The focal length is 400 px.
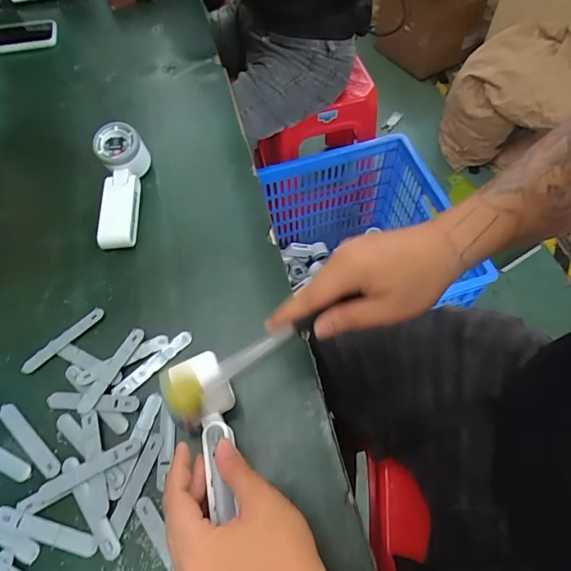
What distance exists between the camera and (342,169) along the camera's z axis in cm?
108.4

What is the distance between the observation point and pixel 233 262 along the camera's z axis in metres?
0.50

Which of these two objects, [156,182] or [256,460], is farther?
[156,182]

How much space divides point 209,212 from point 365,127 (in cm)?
79.5

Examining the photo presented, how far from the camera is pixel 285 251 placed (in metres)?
1.25

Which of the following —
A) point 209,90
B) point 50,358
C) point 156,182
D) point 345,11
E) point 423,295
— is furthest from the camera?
point 345,11

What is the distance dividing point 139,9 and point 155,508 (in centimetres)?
83.5

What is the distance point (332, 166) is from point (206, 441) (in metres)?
0.85

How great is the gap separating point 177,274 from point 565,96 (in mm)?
1398

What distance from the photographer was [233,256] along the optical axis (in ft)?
1.67

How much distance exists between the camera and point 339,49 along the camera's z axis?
3.020ft

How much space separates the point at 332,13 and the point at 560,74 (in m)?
0.90

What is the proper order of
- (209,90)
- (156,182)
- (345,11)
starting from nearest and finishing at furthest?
(156,182), (209,90), (345,11)

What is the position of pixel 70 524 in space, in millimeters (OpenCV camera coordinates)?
(-189, 209, 351)

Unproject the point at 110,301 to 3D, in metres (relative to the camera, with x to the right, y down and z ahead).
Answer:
(-0.200, 0.018, 0.458)

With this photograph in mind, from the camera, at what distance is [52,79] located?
664 millimetres

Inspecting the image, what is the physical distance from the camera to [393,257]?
318mm

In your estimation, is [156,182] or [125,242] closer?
[125,242]

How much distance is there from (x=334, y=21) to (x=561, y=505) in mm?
963

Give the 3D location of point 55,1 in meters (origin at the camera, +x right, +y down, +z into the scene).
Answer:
(-0.449, -0.553, 0.780)

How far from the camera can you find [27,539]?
34.4 cm

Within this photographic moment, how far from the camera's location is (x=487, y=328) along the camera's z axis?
49.2 cm

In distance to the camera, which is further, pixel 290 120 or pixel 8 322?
pixel 290 120
